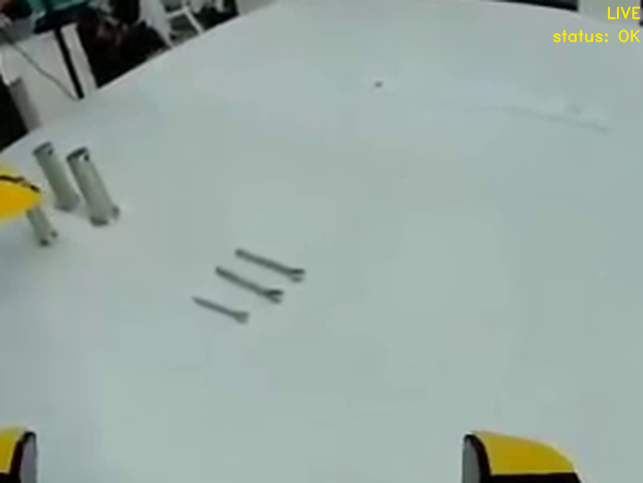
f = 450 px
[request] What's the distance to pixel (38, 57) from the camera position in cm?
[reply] 167.0
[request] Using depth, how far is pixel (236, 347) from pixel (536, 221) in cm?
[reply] 21.0
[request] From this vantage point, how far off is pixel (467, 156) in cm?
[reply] 34.9
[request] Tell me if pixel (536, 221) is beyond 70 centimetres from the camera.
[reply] no
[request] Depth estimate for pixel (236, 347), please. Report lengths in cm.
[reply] 22.9
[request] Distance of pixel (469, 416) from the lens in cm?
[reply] 18.4
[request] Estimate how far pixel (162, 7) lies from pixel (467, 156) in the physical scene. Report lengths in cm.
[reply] 239.3
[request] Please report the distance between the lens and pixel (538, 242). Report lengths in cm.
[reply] 26.4
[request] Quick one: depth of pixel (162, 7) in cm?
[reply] 214.6
